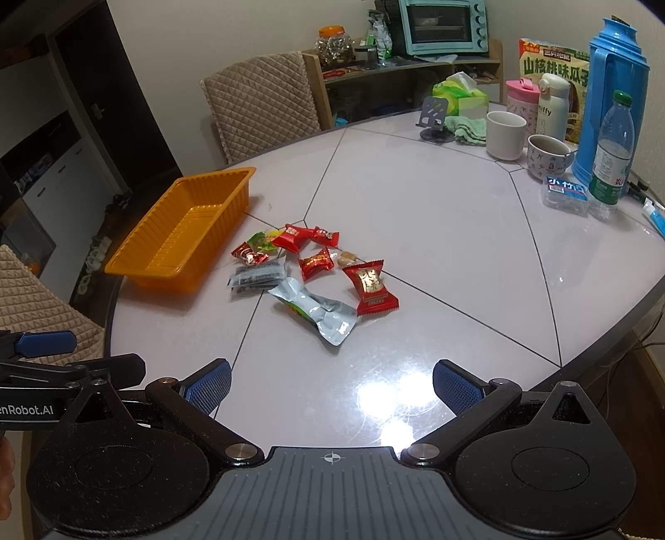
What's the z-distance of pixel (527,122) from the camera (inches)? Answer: 19.8 inches
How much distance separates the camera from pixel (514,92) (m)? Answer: 0.477 metres
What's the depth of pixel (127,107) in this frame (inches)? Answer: 83.0 inches
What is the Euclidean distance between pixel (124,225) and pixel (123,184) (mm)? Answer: 737 millimetres
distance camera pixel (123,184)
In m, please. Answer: 2.614 metres
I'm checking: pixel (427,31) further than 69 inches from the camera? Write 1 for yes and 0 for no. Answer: 0
